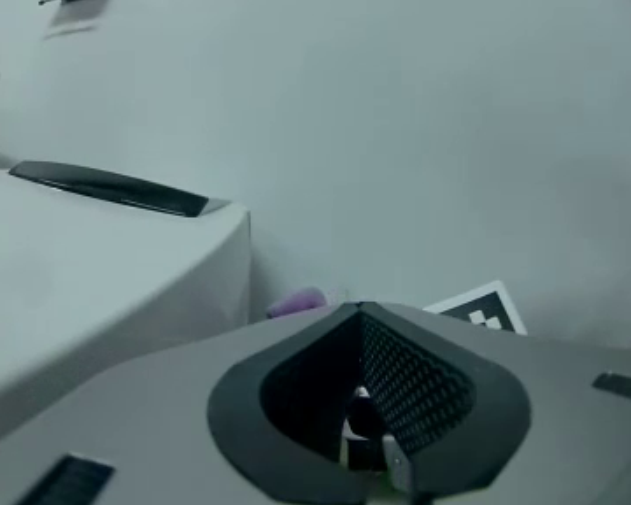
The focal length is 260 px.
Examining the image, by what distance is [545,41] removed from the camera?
32.0cm

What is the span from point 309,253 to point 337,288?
0.243 ft

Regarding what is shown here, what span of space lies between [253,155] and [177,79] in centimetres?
24.3

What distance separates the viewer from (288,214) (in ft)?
1.456

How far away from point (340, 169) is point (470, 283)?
0.975 feet

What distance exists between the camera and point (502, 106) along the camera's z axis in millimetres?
359

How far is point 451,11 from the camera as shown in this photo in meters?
0.345

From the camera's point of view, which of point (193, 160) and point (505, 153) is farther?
point (193, 160)

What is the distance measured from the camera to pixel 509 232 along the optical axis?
0.393 meters

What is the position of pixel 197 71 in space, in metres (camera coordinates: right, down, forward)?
(-0.251, -0.341, 0.431)

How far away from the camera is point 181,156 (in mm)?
461

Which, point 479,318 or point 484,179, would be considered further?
point 484,179

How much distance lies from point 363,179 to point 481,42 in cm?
38.1

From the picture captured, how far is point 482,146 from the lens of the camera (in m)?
0.376

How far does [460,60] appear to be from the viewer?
14.12 inches

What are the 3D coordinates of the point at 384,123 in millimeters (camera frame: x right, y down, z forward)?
(114, -215, 397)

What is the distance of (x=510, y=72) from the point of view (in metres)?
0.346

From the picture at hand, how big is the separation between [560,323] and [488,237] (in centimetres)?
25.6

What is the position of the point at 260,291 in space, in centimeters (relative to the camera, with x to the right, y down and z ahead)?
(-9.5, 6.9, 47.2)

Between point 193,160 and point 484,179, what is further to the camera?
point 193,160

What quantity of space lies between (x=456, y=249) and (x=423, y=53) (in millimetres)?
371
